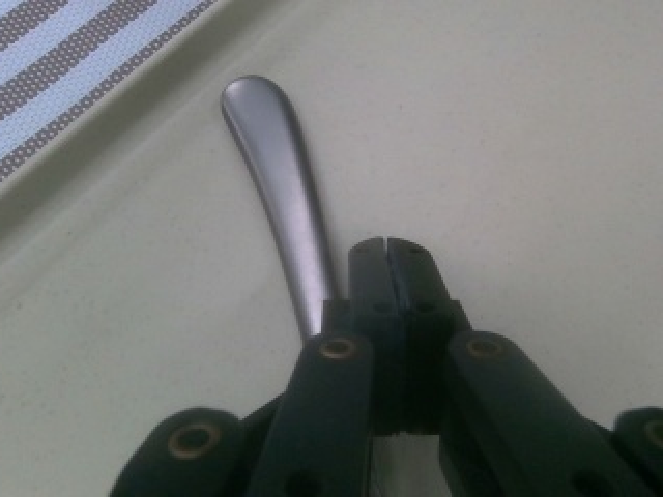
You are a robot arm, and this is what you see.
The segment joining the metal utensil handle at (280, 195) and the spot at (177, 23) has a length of 7.2 centimeters.
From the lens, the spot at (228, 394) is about 11.0 centimeters away.
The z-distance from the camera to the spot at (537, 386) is 6.1 centimeters.
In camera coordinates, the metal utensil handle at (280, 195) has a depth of 12.0 centimeters.
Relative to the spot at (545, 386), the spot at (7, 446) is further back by 4.7 centimeters.
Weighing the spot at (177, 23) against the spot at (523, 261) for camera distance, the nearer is the spot at (523, 261).
